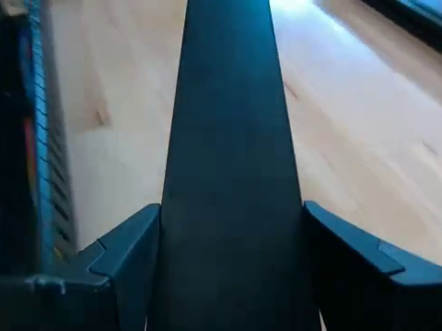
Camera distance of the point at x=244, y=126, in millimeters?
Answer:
115 millimeters
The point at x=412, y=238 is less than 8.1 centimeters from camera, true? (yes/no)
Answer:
no
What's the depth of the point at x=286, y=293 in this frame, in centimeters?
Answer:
8.2 centimeters
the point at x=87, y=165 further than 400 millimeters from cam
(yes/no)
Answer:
no
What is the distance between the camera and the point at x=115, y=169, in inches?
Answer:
8.6 inches
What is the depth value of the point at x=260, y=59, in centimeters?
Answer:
13.7 centimeters
